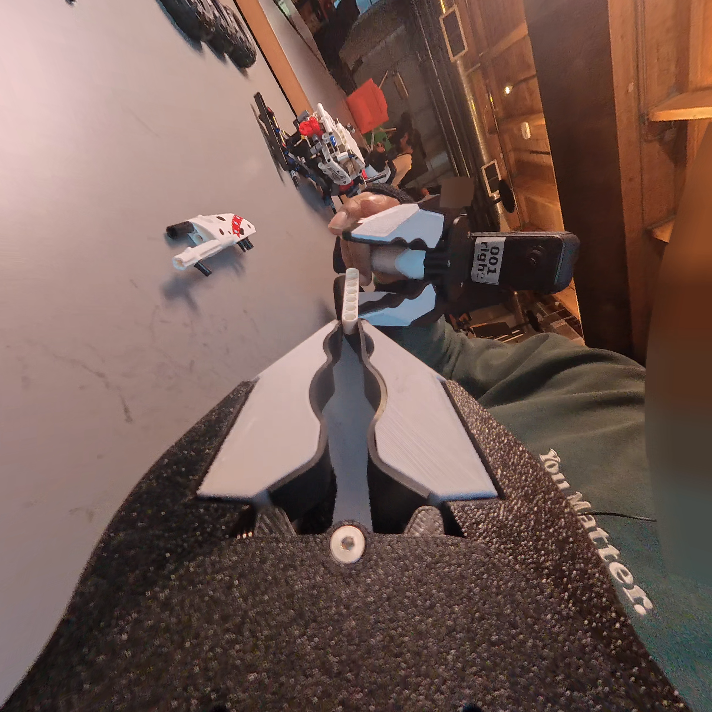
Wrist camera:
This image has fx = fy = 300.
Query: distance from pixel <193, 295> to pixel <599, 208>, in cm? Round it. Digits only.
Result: 483
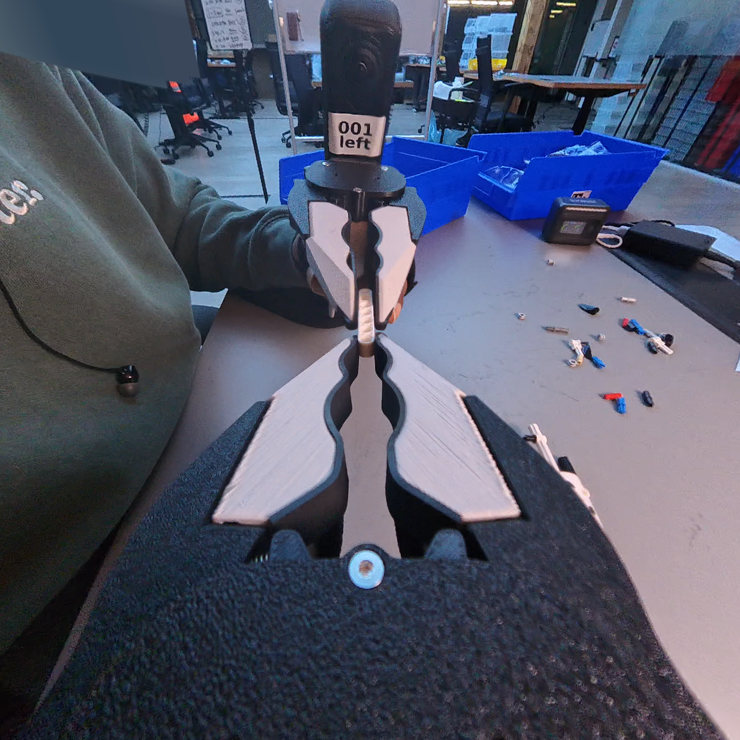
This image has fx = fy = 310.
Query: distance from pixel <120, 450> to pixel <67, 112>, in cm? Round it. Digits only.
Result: 25
